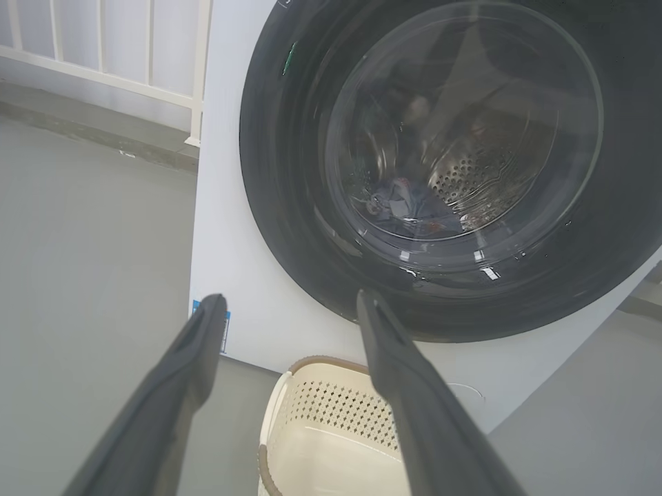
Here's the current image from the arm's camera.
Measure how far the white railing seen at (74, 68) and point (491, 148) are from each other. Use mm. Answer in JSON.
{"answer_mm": 1413}
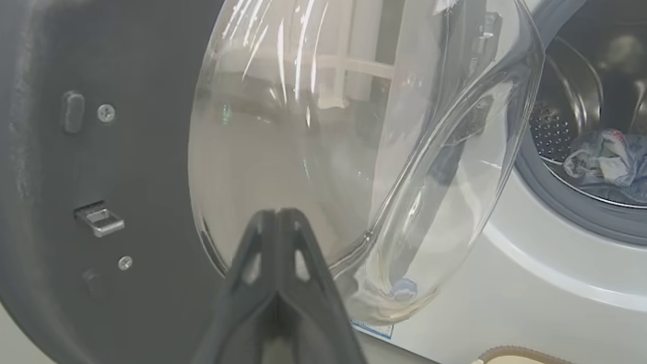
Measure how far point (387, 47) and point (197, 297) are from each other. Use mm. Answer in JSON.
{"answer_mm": 178}
